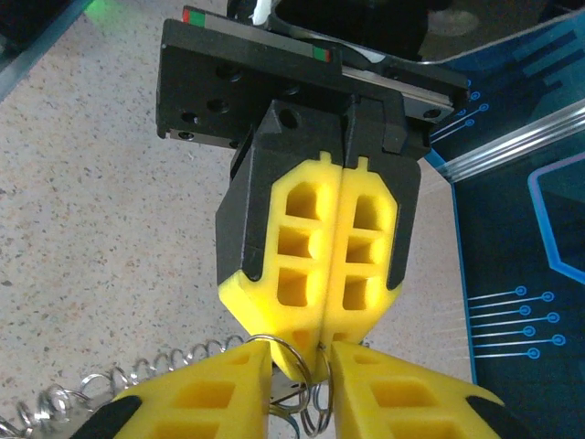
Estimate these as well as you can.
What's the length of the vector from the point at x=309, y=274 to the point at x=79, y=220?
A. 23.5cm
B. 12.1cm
A. 23.5cm
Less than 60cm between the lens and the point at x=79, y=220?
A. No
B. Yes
B. Yes
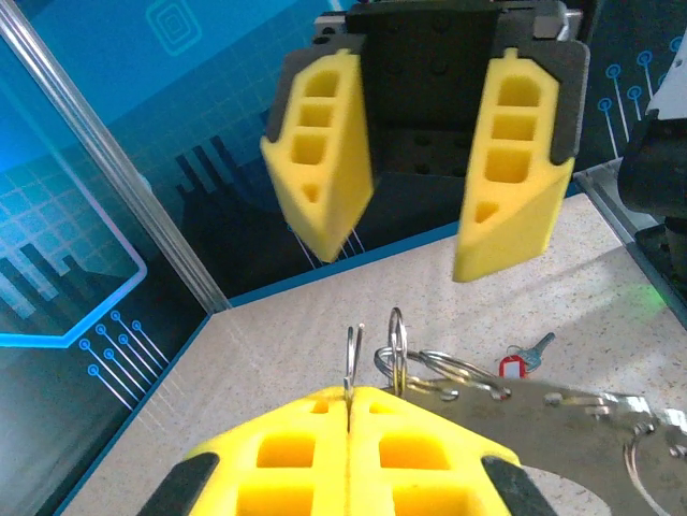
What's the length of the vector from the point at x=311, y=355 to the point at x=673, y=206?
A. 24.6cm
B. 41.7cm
B. 41.7cm
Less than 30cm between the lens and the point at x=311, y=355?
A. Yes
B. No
B. No
